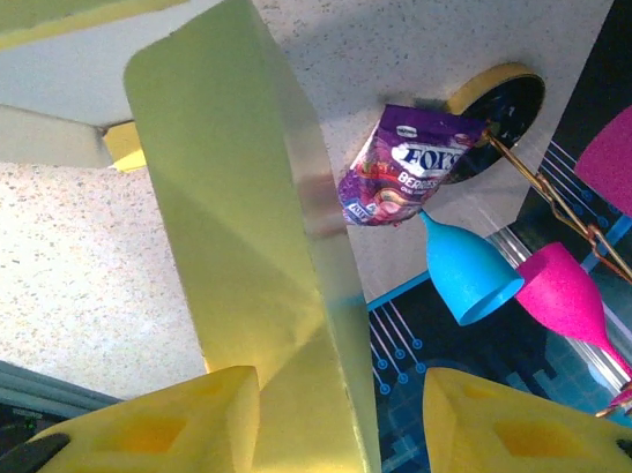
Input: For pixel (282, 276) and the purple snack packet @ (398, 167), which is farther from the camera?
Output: The purple snack packet @ (398, 167)
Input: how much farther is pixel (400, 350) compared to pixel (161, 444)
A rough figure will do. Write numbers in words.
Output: Seventy-four centimetres
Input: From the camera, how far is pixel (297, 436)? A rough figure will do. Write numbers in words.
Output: Eleven centimetres
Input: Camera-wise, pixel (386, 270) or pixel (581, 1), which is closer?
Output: Pixel (581, 1)
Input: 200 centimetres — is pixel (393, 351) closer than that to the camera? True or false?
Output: True
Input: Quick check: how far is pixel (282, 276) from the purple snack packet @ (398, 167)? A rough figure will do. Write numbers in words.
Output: Thirty-six centimetres
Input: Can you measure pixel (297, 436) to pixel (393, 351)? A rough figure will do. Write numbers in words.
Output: Seventy-four centimetres
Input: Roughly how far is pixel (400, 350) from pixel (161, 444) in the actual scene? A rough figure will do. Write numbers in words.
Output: Seventy-eight centimetres
